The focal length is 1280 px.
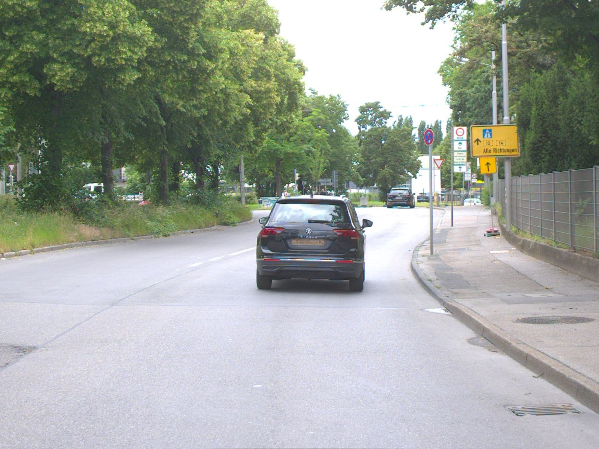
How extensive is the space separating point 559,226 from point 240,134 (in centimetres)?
4254

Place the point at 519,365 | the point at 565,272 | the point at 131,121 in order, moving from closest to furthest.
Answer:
the point at 519,365 → the point at 565,272 → the point at 131,121

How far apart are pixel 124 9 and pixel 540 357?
28.5 metres

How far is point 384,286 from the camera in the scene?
906 inches

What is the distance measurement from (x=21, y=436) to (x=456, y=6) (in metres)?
19.4

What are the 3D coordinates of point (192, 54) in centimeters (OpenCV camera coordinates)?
(-348, -554, 4188)

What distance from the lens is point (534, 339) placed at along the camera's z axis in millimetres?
13208

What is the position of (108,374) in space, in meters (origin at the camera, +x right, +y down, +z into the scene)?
(-1.69, 1.32, 11.35)

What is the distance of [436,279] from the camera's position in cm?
2351

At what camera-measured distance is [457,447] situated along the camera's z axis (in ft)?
26.7

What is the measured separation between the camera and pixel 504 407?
9707 mm

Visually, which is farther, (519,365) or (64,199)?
(64,199)

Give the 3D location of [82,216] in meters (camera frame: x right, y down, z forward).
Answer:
(-6.63, -0.26, 39.18)

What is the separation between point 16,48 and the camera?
39.3 metres

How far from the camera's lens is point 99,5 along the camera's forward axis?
126 feet

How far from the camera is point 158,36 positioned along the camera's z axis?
38712 mm

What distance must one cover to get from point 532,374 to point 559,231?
17113 mm

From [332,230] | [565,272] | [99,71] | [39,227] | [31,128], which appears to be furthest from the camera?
[31,128]

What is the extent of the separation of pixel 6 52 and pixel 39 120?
5868 millimetres

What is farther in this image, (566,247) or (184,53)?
(184,53)

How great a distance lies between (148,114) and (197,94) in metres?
3.06

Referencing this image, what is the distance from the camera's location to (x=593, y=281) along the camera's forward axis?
70.6 feet
